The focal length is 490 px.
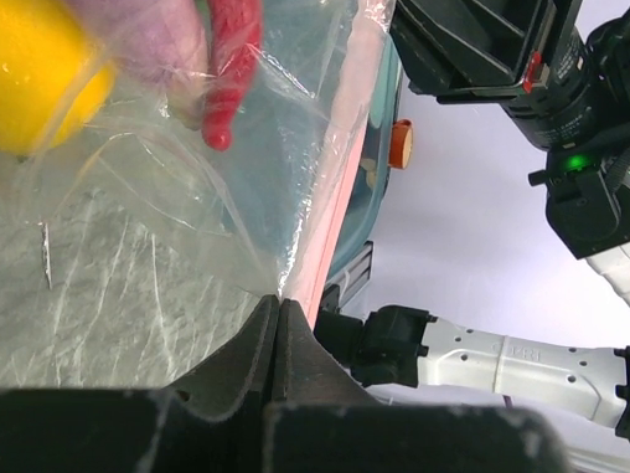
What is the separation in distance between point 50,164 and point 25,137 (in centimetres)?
7.5

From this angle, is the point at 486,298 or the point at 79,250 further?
the point at 486,298

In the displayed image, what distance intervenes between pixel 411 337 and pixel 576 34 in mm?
349

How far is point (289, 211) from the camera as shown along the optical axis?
0.161 metres

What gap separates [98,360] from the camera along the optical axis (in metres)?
0.283

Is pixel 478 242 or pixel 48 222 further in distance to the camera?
pixel 478 242

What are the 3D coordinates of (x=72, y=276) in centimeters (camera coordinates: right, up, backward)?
(-13.0, -2.1, -25.5)

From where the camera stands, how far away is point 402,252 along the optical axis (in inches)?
33.63

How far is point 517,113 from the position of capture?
0.311m

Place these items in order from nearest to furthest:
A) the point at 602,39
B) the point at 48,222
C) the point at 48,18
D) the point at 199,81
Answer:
the point at 48,18
the point at 199,81
the point at 48,222
the point at 602,39

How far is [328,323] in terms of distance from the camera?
586mm

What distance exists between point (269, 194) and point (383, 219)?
700 mm

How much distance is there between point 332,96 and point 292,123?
1.6 centimetres

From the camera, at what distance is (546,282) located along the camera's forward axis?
0.775 m

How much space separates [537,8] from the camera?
239mm

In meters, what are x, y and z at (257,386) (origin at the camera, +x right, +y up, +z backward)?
(-0.010, -0.025, -0.080)

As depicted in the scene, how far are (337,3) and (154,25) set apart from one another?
2.41 inches

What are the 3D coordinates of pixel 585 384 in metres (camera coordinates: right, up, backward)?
(0.259, -0.141, -0.462)

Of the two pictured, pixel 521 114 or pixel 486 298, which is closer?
pixel 521 114

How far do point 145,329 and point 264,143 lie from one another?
0.203 m

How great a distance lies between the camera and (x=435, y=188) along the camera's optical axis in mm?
806

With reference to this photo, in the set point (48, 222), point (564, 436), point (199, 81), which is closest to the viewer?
point (199, 81)

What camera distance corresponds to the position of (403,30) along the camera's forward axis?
230 millimetres
